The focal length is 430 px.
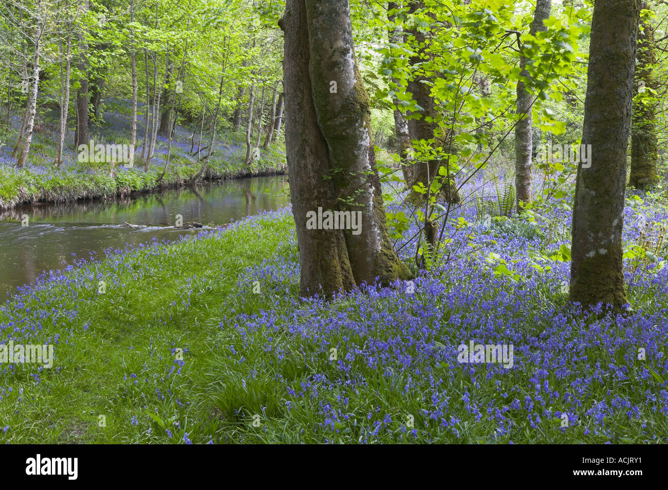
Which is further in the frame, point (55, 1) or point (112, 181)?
point (112, 181)

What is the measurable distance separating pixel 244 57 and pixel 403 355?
82.5 feet

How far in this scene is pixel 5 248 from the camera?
1236cm

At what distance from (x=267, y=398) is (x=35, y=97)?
20.5 m

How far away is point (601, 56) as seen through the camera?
172 inches

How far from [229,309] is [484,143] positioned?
435cm

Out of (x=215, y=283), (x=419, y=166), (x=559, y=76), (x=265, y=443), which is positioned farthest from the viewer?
(x=419, y=166)

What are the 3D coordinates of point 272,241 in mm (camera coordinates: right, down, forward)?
(-1612, -100, 11180)

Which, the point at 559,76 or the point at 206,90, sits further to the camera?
the point at 206,90

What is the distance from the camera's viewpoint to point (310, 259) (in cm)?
585

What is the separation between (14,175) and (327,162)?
63.0 feet

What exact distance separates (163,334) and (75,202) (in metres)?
18.5

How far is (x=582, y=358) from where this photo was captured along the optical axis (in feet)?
12.2

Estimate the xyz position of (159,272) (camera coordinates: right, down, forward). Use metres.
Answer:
(-3.64, 0.57, 8.92)

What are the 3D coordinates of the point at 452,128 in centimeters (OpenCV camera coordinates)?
(159, -156, 577)

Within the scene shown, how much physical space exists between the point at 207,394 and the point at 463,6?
750 centimetres

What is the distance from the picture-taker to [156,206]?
20953 mm

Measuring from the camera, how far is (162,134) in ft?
126

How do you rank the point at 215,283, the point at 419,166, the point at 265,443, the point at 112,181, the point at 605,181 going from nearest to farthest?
1. the point at 265,443
2. the point at 605,181
3. the point at 215,283
4. the point at 419,166
5. the point at 112,181

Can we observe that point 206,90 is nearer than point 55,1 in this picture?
No

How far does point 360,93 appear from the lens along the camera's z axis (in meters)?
5.71

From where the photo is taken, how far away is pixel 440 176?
6734mm

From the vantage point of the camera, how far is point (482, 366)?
366 cm
